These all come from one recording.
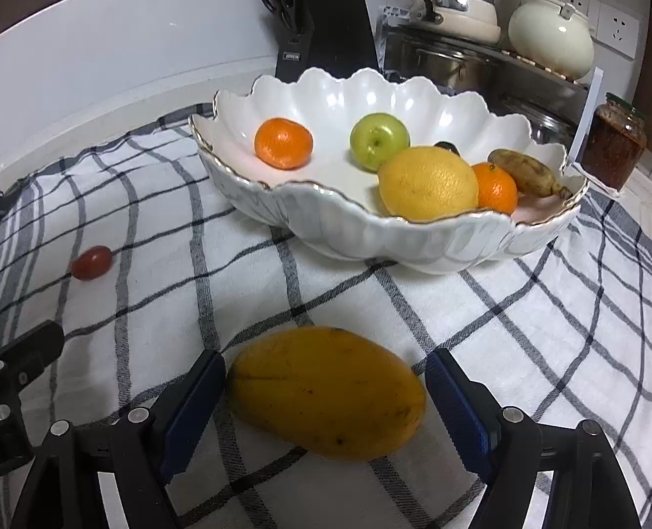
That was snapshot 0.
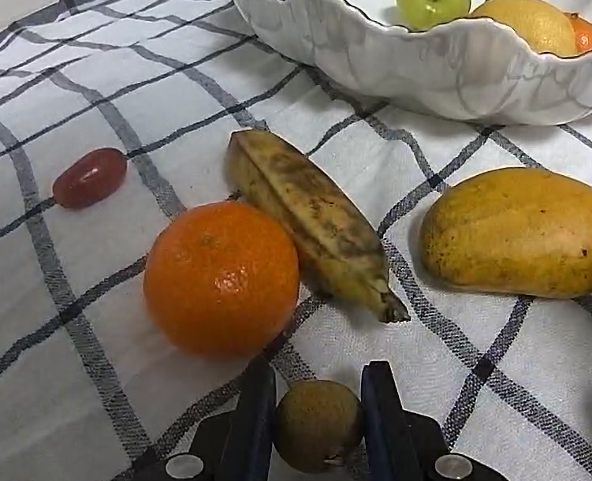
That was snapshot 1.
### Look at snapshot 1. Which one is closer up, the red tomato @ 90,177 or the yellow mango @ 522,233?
The yellow mango

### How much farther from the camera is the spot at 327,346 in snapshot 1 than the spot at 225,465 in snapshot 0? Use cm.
4.6 cm

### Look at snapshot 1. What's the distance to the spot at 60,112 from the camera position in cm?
24.3 cm

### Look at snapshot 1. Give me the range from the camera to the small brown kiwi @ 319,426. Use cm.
10.3 cm

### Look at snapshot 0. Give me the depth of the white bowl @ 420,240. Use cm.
11.6 cm

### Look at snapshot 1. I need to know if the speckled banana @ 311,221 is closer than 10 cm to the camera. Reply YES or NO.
NO

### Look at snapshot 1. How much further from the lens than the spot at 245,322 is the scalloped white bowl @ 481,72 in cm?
4.2 cm

